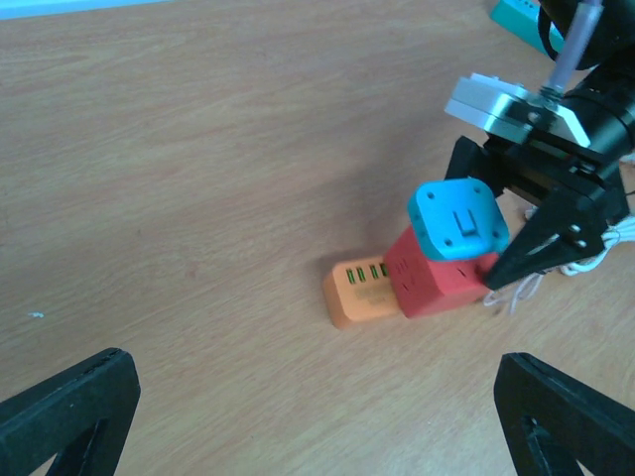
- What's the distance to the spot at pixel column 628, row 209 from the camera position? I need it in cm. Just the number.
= 25.2
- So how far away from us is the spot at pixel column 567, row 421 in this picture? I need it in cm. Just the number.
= 6.9
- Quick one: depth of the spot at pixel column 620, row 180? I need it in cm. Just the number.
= 23.3
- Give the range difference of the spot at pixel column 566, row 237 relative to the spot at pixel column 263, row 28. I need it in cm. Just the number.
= -22.3
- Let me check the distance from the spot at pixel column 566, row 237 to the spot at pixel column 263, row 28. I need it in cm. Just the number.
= 40.7
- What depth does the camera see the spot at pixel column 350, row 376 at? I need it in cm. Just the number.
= 31.2
